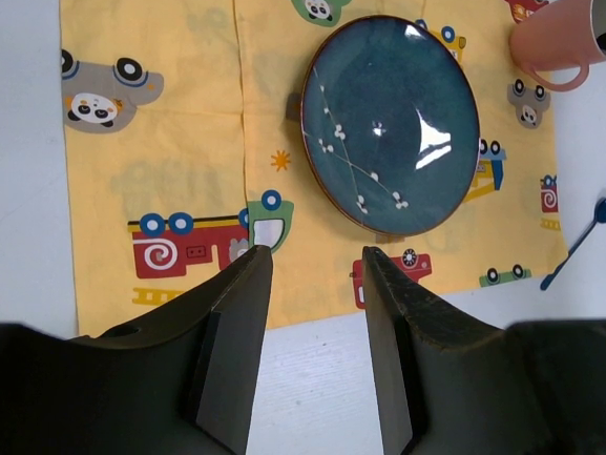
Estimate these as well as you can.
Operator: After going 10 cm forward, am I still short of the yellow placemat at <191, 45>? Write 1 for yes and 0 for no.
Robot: 1
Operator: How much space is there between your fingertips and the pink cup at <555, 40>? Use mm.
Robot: 445 mm
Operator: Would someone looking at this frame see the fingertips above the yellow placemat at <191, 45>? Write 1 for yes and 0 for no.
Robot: 0
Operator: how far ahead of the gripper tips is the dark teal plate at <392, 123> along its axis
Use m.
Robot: 0.250 m
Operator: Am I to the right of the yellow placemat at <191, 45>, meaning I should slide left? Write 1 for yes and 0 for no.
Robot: 1
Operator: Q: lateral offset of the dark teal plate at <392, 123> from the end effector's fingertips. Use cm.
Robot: right 7.0 cm
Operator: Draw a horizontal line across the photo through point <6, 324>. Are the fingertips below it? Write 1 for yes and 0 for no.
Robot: 0
